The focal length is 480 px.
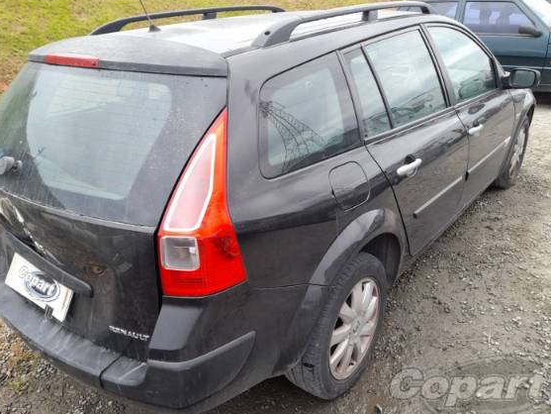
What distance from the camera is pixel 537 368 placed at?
248 cm

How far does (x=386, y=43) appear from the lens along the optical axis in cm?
259

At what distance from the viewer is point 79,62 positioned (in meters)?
1.93

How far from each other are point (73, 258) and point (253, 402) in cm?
116

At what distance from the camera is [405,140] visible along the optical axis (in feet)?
8.21

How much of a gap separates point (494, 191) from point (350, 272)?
9.65 ft

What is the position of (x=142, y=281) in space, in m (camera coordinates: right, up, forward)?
(-0.45, -0.25, 1.62)

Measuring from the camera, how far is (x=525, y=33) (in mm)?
6990

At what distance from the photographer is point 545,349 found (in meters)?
2.61

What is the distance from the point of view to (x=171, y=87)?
67.5 inches

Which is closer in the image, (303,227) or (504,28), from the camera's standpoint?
(303,227)

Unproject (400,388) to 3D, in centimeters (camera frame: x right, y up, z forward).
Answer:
(62, -90, 240)

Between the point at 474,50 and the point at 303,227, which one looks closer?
the point at 303,227

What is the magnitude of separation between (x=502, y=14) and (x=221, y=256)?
7384mm

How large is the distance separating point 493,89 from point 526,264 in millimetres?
1335

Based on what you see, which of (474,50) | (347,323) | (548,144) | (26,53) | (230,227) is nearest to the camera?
(230,227)

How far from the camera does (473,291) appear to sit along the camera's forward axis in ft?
10.2

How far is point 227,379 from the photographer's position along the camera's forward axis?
172cm

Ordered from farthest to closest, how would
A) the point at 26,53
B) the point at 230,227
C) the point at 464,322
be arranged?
the point at 26,53 → the point at 464,322 → the point at 230,227

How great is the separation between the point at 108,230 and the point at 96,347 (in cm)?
50

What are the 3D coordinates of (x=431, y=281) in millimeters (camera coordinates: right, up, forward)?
(1036, -496, 3224)

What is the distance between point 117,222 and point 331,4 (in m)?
14.6

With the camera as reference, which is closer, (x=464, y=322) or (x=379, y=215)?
(x=379, y=215)
